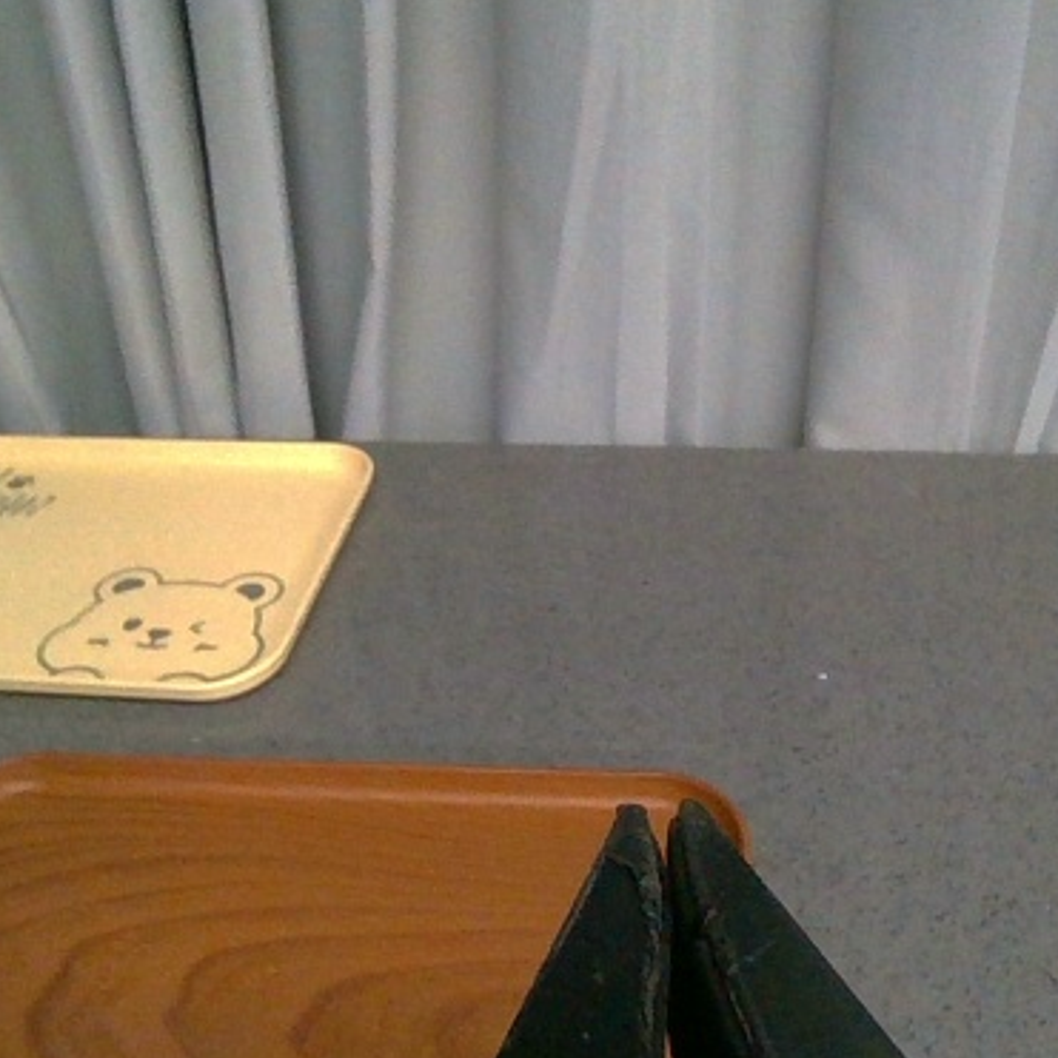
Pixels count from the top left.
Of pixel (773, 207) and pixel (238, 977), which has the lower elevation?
Pixel (238, 977)
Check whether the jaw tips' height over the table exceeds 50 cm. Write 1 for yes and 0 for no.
0
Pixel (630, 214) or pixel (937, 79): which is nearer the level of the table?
Pixel (630, 214)
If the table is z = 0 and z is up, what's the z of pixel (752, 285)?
About 9.8 cm
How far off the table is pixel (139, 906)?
About 0.0 cm
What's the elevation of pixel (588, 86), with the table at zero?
About 21.1 cm
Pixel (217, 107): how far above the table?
About 19.9 cm
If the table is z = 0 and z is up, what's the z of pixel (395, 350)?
About 5.8 cm
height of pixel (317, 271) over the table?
About 10.5 cm
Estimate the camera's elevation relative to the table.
About 31.9 cm
